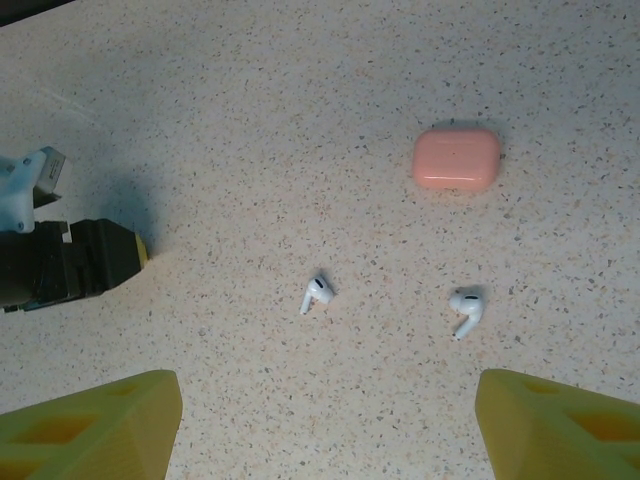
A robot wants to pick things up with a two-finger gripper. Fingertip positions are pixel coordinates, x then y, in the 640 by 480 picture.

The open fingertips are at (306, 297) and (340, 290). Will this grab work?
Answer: Yes

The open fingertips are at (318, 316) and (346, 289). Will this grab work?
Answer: No

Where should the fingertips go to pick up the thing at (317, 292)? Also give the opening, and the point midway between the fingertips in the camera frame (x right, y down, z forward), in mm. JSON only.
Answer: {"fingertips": [[305, 305], [340, 278]], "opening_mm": 36, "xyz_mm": [1, 38, 310]}

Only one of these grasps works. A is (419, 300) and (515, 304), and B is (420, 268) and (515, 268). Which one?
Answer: A

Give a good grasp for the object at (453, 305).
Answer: [[436, 319], [497, 301]]

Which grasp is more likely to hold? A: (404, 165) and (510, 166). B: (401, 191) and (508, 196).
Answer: A

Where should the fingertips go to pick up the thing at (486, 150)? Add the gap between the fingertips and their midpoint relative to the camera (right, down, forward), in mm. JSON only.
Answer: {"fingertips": [[450, 206], [459, 123]], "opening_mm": 64, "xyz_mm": [99, -59, 289]}

